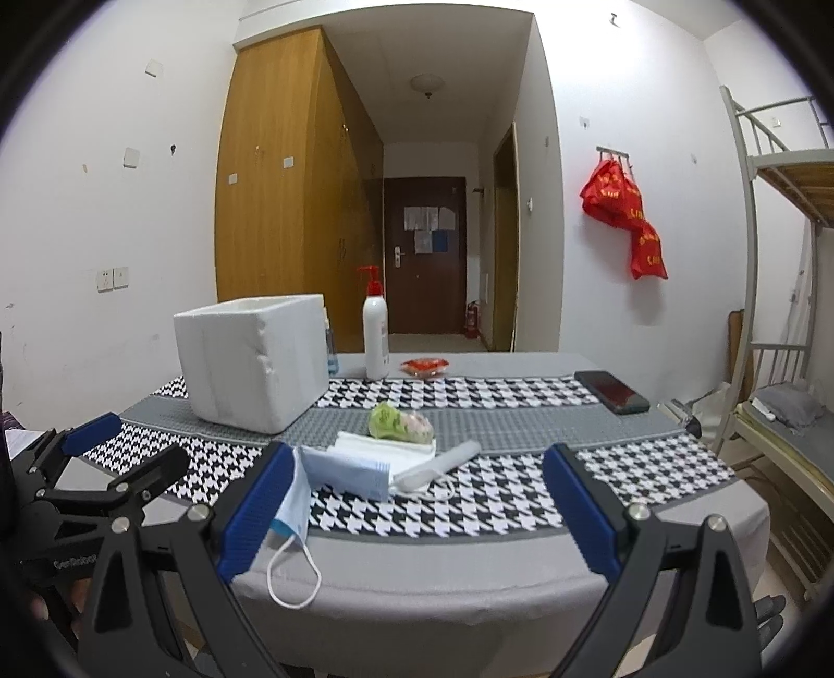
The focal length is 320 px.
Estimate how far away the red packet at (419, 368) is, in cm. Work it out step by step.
Actual size ≈ 8.9 cm
Opposite edges: (401, 368), (446, 368)
Size in pixels = 446 − 401 = 45 px
Depth = focal length × actual size ÷ size in pixels = 320 × 8.9 ÷ 45 = 63.3 cm
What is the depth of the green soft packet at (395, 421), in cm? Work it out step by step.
Actual size ≈ 7.6 cm
Opposite edges: (368, 418), (432, 426)
Size in pixels = √((432 − 368)² + (426 − 418)²) = 64 px
Depth = focal length × actual size ÷ size in pixels = 320 × 7.6 ÷ 64 = 38.0 cm
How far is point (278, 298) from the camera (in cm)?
49.6
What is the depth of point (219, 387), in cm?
37.3
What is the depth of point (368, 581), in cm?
18.5
